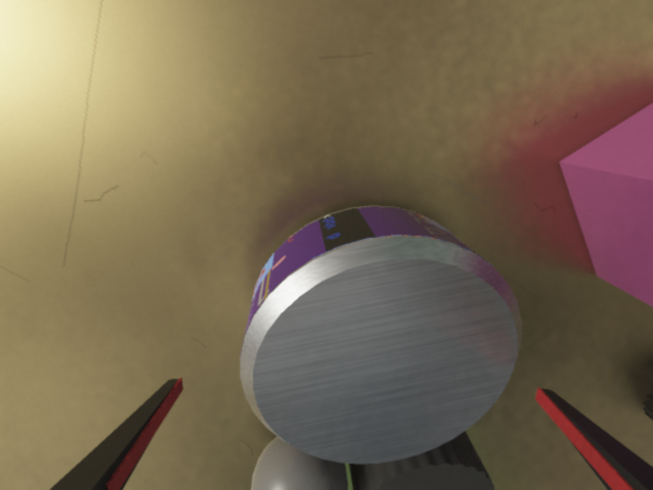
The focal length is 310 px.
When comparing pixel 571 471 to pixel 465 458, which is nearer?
pixel 465 458

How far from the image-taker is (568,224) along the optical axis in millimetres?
116

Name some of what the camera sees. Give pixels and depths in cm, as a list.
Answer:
- cap (427,470): 12.1 cm
- ball (296,470): 11.7 cm
- can (377,337): 8.4 cm

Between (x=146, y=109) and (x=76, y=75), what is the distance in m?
0.018

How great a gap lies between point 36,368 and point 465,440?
0.580ft

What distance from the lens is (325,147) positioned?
0.317 ft

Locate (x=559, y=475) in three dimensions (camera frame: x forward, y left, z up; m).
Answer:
(0.184, -0.138, -0.136)

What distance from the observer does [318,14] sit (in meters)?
0.083

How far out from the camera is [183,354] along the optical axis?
0.123 meters

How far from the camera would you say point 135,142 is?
0.091 m

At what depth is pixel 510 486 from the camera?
0.603ft

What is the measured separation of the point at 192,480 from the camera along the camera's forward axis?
0.153 metres

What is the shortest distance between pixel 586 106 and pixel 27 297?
195 millimetres

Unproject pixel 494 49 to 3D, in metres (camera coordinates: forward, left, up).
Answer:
(0.090, -0.049, 0.057)

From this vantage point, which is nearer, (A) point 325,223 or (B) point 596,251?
(A) point 325,223

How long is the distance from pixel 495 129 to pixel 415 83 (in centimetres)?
3.1

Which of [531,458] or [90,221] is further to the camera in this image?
[531,458]

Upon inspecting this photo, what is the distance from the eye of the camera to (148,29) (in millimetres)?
80
